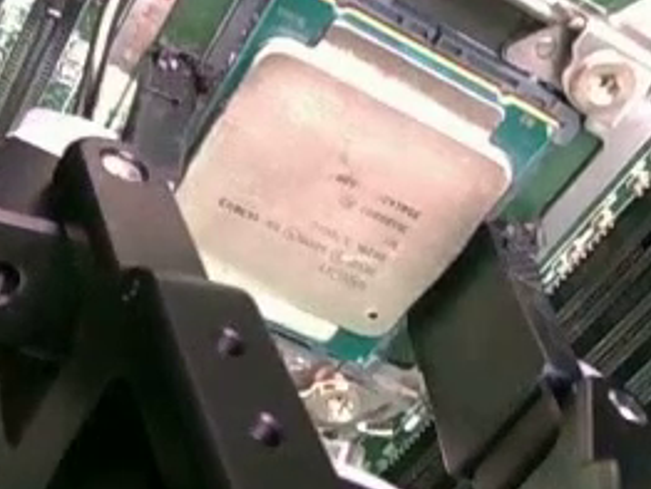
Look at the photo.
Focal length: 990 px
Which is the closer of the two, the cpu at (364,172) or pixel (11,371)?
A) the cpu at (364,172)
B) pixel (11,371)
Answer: B
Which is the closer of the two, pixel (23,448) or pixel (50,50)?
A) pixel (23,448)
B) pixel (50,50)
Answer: A
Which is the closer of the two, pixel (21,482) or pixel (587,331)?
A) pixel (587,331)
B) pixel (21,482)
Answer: B
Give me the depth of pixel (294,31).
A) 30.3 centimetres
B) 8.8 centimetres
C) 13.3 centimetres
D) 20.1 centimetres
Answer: C
